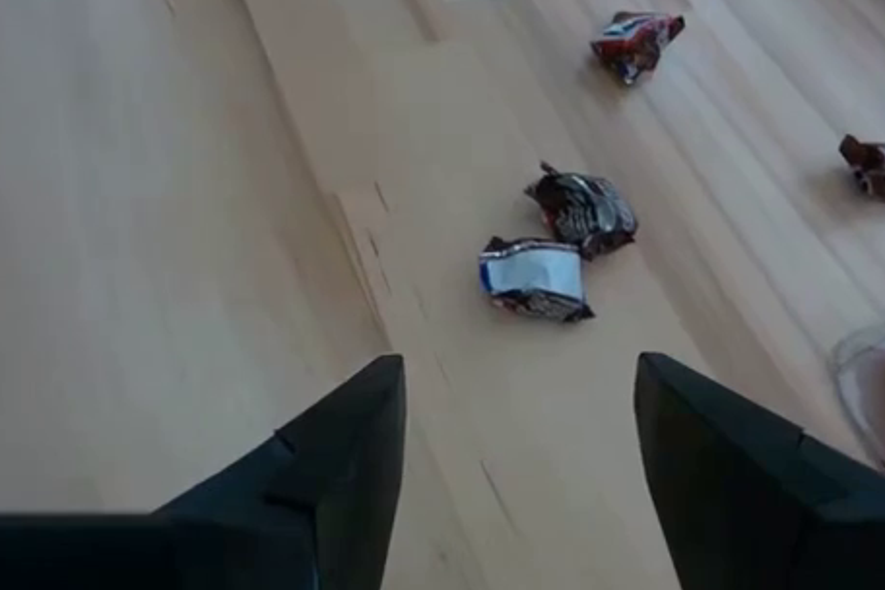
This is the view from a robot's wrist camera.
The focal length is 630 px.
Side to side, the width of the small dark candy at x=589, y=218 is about 3cm.
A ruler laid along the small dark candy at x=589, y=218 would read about 4cm.
